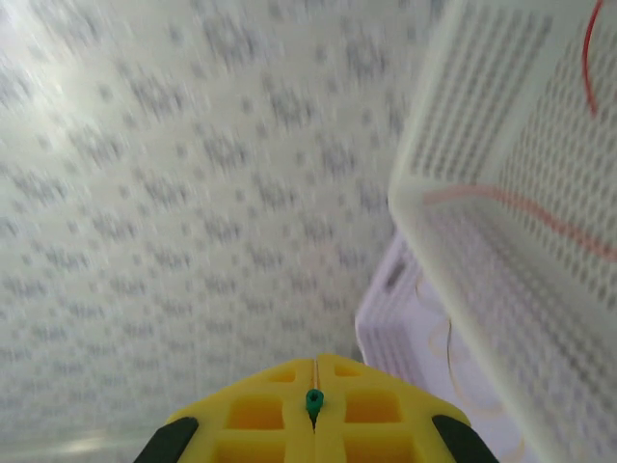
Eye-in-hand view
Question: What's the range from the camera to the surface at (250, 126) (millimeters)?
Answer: 393 mm

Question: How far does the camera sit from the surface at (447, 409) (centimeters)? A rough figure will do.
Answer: 6 cm

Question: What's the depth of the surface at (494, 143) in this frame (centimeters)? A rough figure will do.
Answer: 39 cm

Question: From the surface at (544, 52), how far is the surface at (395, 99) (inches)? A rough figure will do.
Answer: 5 in

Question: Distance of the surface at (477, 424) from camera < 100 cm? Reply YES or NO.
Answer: YES

